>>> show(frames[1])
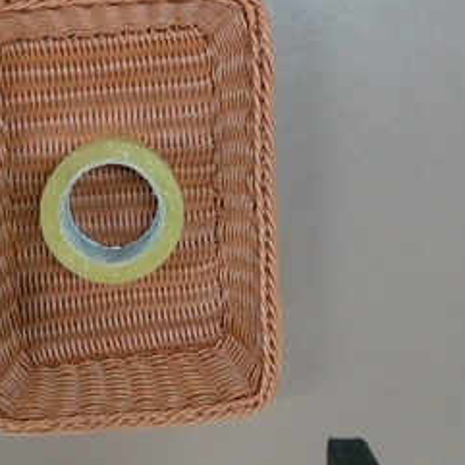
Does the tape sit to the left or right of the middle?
left
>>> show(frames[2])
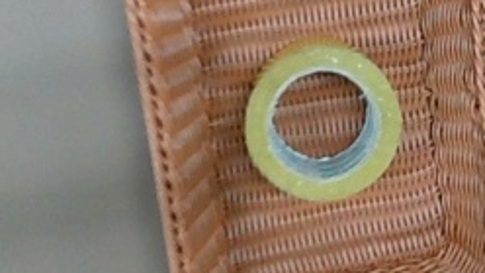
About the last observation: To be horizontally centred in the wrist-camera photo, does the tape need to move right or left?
left
